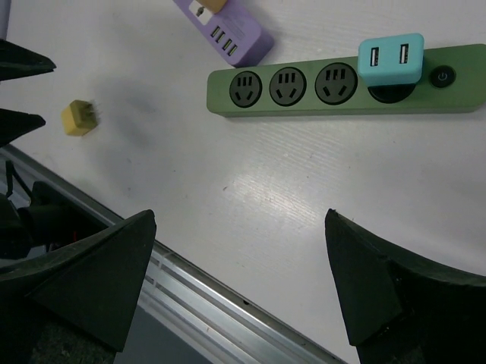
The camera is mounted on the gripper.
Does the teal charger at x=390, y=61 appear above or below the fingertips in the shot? The teal charger at x=390, y=61 appears above the fingertips in the shot.
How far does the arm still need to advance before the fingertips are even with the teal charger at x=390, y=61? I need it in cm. 10.7 cm from the fingertips.
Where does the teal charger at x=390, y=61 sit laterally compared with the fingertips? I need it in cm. That's 9.9 cm to the right.
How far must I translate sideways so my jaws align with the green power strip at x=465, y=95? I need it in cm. Should be 16.5 cm to the right.
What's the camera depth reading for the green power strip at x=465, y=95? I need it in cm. About 21.9 cm from the camera.
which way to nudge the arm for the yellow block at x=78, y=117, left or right Hmm, left.
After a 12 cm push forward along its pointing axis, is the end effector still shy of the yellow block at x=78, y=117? Yes
